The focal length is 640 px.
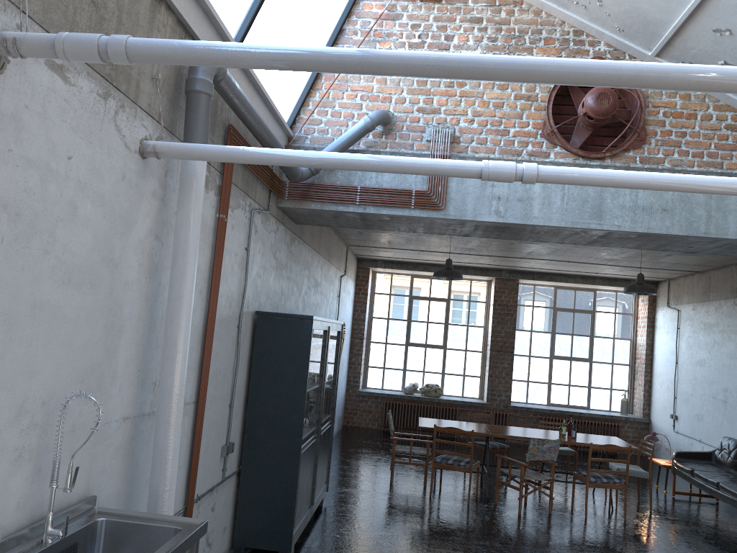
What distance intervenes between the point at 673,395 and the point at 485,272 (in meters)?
4.65

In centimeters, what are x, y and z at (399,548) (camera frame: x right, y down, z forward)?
(32, 280, 659)

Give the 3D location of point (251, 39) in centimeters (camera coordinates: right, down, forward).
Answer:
(-96, -193, 522)

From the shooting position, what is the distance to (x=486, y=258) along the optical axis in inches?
511

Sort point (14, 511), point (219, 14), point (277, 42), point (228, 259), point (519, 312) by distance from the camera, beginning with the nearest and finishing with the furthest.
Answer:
point (14, 511) < point (219, 14) < point (228, 259) < point (277, 42) < point (519, 312)

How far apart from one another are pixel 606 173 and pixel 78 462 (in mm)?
3056

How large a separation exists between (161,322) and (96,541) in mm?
1357

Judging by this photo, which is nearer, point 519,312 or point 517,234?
point 517,234

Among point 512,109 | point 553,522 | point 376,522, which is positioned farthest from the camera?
point 553,522

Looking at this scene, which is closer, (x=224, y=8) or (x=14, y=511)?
(x=14, y=511)

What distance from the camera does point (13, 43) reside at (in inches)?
89.9

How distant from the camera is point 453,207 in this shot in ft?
21.7

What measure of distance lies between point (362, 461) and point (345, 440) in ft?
6.61

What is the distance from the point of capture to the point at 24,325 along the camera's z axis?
8.68 feet

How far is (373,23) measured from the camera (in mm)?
6972

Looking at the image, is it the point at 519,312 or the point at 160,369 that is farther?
the point at 519,312

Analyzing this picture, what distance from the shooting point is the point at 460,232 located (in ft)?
24.2

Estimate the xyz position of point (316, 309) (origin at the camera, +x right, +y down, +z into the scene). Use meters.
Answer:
(-0.80, 0.50, 9.79)

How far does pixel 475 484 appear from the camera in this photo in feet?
32.2

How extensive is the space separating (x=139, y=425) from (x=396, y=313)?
1202cm

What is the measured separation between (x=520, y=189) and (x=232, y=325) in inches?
126

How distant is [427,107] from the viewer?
6831 millimetres

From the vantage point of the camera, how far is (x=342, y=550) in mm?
6371
